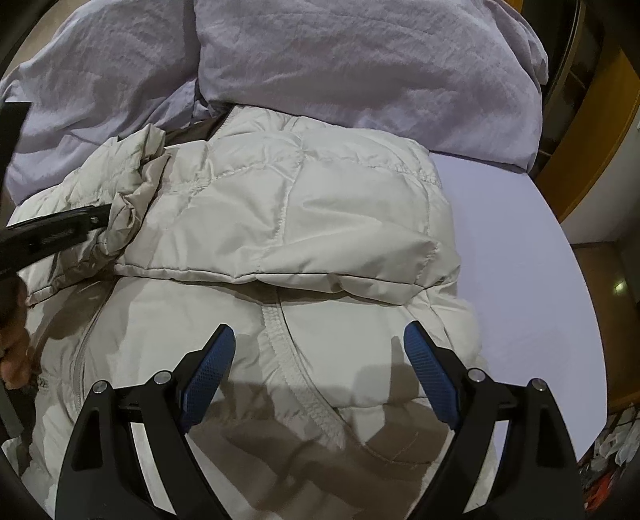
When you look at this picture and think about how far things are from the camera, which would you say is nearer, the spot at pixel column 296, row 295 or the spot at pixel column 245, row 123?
The spot at pixel column 296, row 295, by the look of it.

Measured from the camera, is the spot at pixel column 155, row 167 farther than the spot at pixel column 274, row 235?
yes

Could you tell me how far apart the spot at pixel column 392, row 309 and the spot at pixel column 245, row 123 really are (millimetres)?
Looks like 233mm.

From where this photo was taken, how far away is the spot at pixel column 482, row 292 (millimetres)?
161mm, roughly.

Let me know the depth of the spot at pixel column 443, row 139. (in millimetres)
It's 257mm away.

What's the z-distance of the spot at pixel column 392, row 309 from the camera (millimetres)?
Maybe 126mm.

